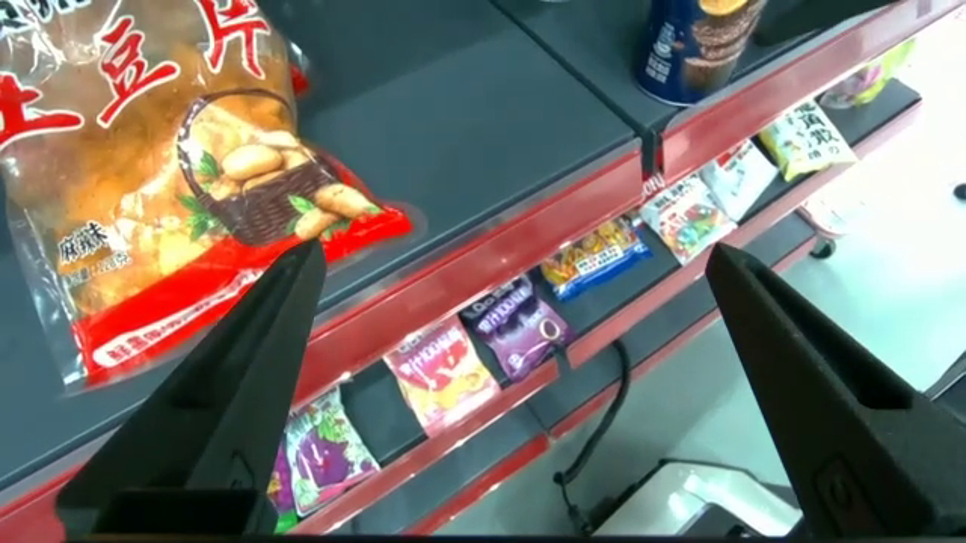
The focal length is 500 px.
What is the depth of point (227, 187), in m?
0.240
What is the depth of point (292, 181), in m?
0.249
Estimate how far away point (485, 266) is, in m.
0.302
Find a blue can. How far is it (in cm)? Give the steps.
Location: (699, 29)
Endpoints: (644, 34), (738, 57)
Apparent size = √((738 - 644)² + (57 - 34)²) = 97 px
Real size ≈ 6.0 cm
Depth = focal length × real size / apparent size = 500 × 6.0 / 97 = 30.9 cm
